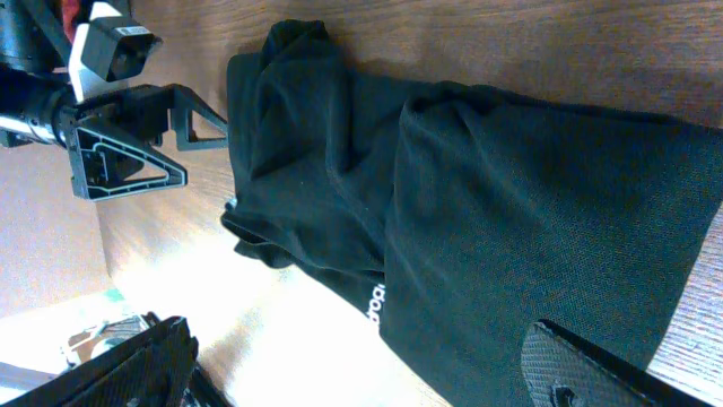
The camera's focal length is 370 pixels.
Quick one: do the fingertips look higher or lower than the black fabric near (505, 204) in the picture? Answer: Lower.
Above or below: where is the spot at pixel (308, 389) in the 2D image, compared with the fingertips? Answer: Below.
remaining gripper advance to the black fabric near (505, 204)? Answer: 2.8 in.
